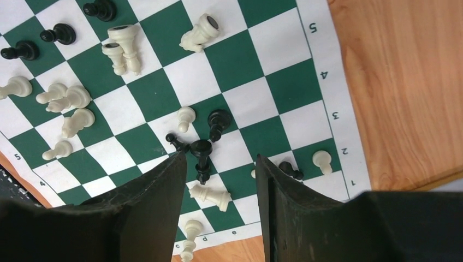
**Estimate the distance from the camera to the board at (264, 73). Measure in centimetres. Tell me briefly.**
About 18.5 centimeters.

**Are you pointing at the board closely enough that the miss is under 2 centimeters? Write 1 for yes and 0 for no.**
0

